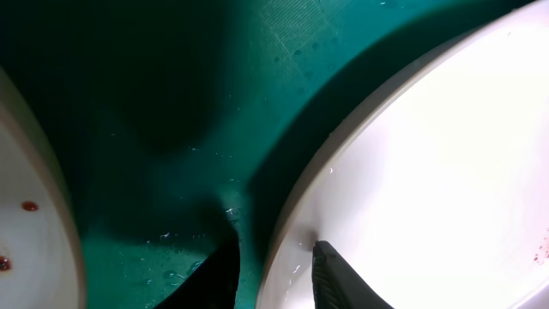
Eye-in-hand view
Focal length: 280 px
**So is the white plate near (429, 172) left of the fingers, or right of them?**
Right

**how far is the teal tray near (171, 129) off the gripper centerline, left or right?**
Left: 2.7 cm

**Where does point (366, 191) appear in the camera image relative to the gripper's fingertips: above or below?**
Above

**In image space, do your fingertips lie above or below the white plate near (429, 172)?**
Below

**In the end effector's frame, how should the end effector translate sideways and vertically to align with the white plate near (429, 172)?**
Right: 5.5 cm, up: 2.4 cm

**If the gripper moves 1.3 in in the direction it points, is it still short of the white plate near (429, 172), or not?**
No

